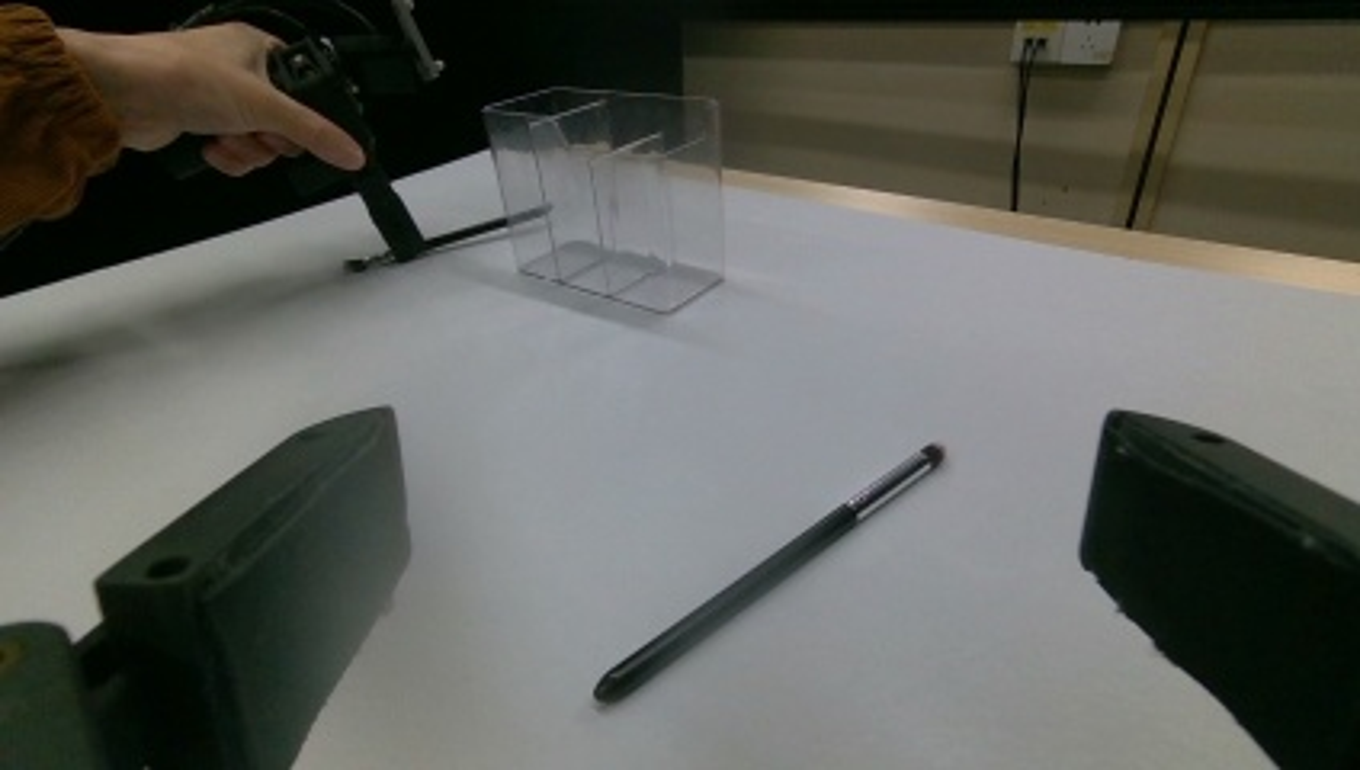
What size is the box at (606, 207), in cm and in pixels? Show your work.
Physical span ~ 12.1 cm
Edge pixels: (606, 91), (606, 296)
Apparent span = 296 - 91 = 205 px
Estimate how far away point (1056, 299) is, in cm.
35.8
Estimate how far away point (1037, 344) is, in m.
0.324
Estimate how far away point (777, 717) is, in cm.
18.1
